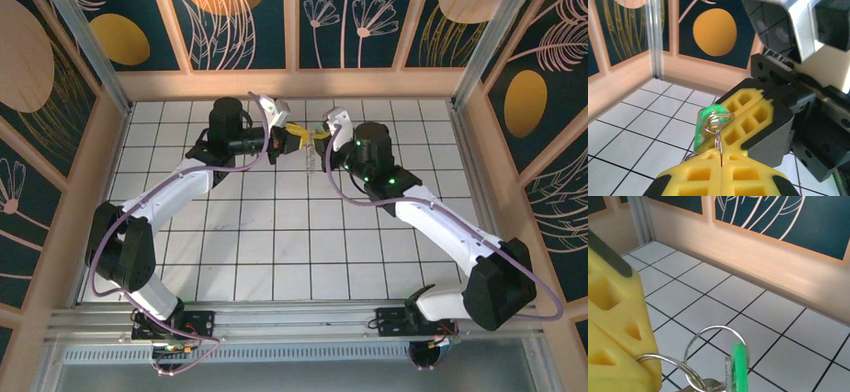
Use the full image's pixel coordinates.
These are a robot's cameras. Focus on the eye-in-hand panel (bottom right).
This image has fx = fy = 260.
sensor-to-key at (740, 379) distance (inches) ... 2.3
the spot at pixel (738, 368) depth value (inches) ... 2.4
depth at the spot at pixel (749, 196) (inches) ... 21.2
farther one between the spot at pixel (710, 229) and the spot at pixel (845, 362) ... spot at pixel (710, 229)
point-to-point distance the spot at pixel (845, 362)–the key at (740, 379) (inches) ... 17.0
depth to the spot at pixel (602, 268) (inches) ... 3.4
